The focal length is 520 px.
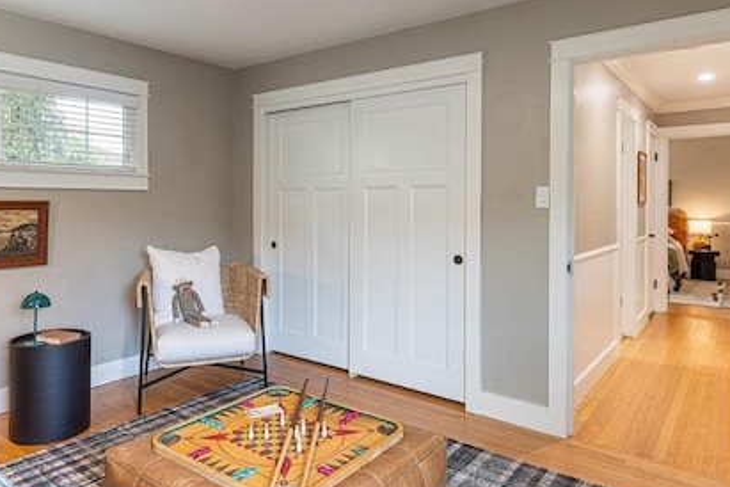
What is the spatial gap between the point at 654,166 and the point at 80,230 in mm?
5534

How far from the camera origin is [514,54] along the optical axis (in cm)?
285

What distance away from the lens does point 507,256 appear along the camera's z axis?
2971 mm

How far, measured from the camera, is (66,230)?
10.0 ft

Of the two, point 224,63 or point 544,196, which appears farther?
point 224,63

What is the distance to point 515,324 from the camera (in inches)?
117

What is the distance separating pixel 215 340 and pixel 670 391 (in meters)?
2.88

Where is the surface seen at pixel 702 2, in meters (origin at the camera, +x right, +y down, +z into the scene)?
(1.47, -1.06, 2.35)

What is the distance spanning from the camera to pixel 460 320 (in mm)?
3196

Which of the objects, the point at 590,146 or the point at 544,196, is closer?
the point at 544,196

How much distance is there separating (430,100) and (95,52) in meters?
2.17

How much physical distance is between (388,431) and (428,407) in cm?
139

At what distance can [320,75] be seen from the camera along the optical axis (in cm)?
361

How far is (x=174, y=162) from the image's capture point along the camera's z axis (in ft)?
12.0

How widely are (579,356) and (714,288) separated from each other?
5427 mm

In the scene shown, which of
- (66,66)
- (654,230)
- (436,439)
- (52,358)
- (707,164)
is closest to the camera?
(436,439)

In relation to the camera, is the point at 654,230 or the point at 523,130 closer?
the point at 523,130

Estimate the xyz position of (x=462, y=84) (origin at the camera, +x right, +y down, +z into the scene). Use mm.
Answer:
(564, -940, 3047)

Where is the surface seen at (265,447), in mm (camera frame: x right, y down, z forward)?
(-333, 661, 1730)

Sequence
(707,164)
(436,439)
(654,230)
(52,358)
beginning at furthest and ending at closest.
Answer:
1. (707,164)
2. (654,230)
3. (52,358)
4. (436,439)

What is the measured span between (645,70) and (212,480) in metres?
4.41

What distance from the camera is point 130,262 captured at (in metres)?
3.42

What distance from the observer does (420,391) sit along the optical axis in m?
3.42
